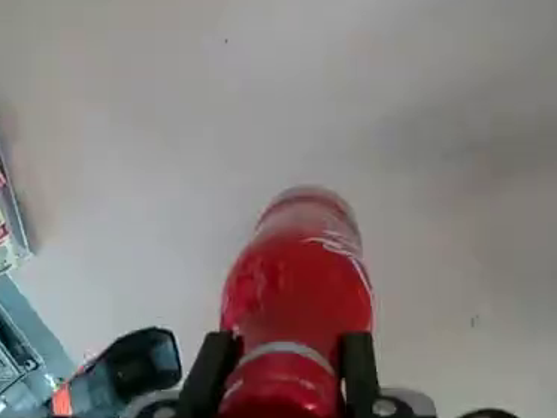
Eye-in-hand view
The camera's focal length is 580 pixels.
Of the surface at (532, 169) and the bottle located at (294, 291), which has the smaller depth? That's the bottle located at (294, 291).
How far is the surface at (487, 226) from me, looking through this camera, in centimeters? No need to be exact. Approximately 53 centimeters.
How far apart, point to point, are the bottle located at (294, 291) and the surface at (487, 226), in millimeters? Somewhere around 413 millimeters.
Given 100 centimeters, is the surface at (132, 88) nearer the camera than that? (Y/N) Y
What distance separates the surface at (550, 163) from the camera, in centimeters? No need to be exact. 46 centimeters.
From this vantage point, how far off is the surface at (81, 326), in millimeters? Depth: 1239 millimeters.
